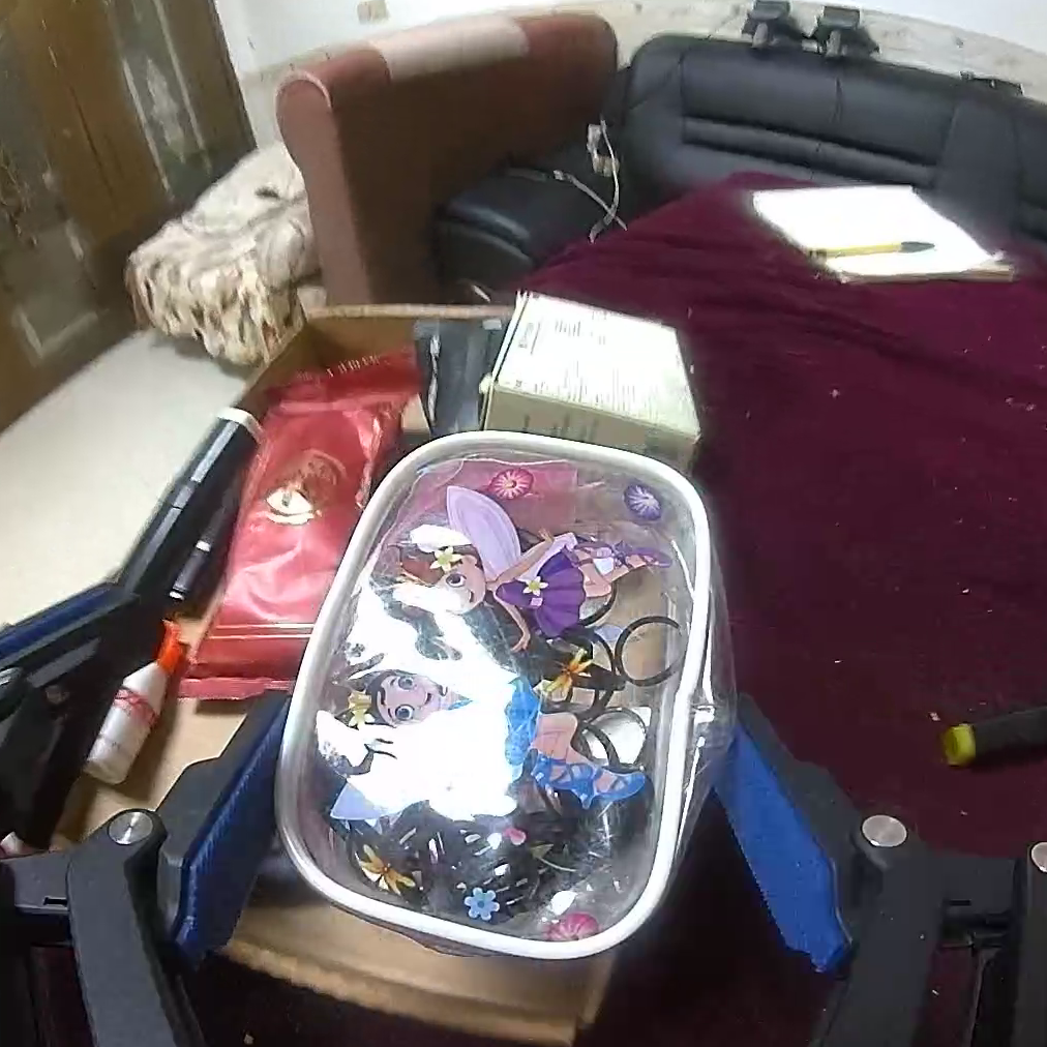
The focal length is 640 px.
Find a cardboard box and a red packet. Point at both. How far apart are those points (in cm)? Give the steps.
Cardboard box: at (577, 372), depth ≈ 21.0 cm
Red packet: at (331, 428), depth ≈ 27.3 cm
Gap across the image ≈ 10.2 cm
Depth gap = 27.3 − 21.0 = 6.3 cm
Straight-line distance = √(gap across the image² + depth gap²) = √(10.2² + 6.3²) = 12.0 cm
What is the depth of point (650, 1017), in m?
0.136
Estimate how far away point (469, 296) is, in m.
1.371
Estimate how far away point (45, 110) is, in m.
1.747
